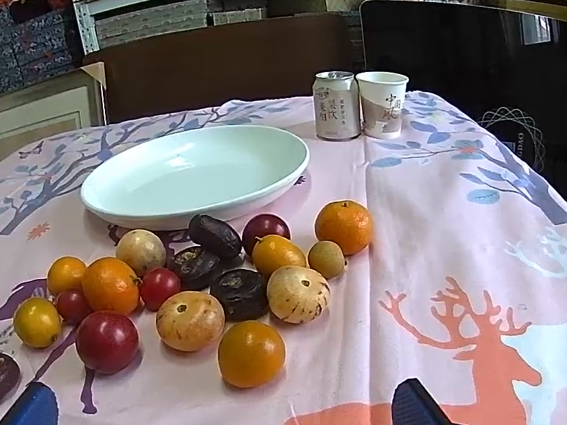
Query: Would choosing the pale round fruit at (x=296, y=290) be an error if the request was for whichever of the pale round fruit at (x=296, y=290) and the paper cup is further right in the image?
A: yes
B: no
Result: A
Query: If the picture loses rows of pixels from its bottom, does the paper cup outlast the pale round fruit at (x=296, y=290)?
A: no
B: yes
Result: B
Query: In a y-up frame laid over the photo, is the y component of the offset vector from the paper cup toward the dark brown fruit at (x=207, y=232) negative or positive?
A: negative
B: positive
Result: A
Query: Starting at the pale round fruit at (x=296, y=290) in the picture, which direction, right or left, leads horizontally to the dark brown fruit at (x=207, y=232)?
A: right
B: left
Result: B
